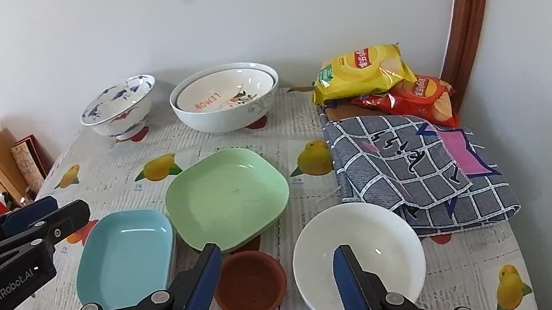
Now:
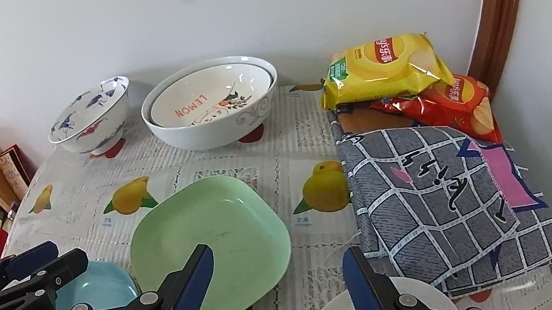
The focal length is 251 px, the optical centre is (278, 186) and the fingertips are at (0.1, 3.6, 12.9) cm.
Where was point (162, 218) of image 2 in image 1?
[189, 179]
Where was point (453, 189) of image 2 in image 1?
[413, 158]
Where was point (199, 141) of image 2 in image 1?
[217, 125]
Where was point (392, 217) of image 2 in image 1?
[361, 169]
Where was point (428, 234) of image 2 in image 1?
[388, 181]
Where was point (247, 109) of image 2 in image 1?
[256, 101]
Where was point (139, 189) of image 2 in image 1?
[167, 162]
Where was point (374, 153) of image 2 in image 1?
[349, 131]
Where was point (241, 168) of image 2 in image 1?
[250, 145]
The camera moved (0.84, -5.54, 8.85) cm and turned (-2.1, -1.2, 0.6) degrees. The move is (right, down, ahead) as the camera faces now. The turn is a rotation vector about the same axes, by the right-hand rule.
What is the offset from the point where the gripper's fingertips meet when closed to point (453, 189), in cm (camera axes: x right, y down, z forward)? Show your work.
Same point in image 1: (413, 158)
Lens distortion: too large to triangulate
Depth ≈ 21.8 cm
Right of the camera ≈ 18.6 cm
Down from the camera ≈ 0.4 cm
From the fingertips = (right, down, depth) - fingertips = (18.6, 0.4, 21.8) - (0.1, 3.6, 12.9) = (18.5, -3.2, 8.9) cm
Would closing now pinch that exact spot? no
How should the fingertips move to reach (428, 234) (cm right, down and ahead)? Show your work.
Same point in image 1: (388, 181)
Lens distortion: too large to triangulate
Depth ≈ 16.5 cm
Right of the camera ≈ 11.5 cm
Down from the camera ≈ 3.7 cm
From the fingertips = (right, down, depth) - fingertips = (11.5, 3.7, 16.5) - (0.1, 3.6, 12.9) = (11.4, 0.1, 3.6) cm
Would closing now pinch that exact spot? no
